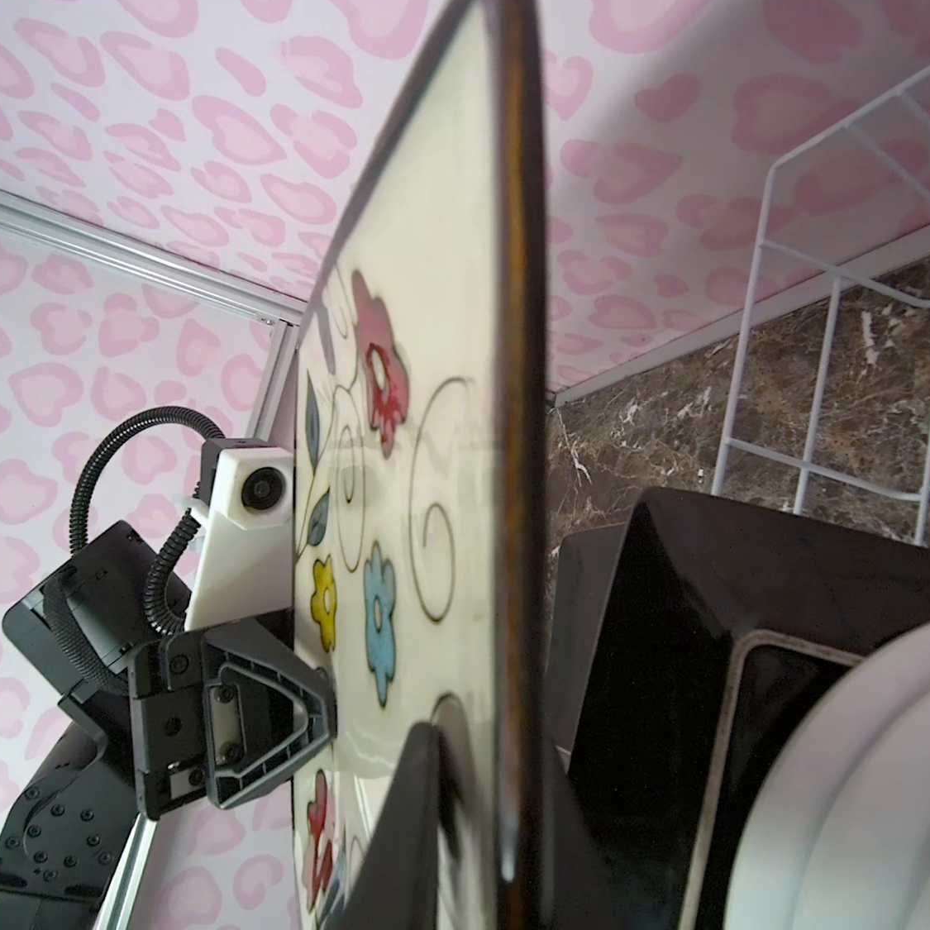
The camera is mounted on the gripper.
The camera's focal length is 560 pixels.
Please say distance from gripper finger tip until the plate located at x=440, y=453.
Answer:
About 4.9cm.
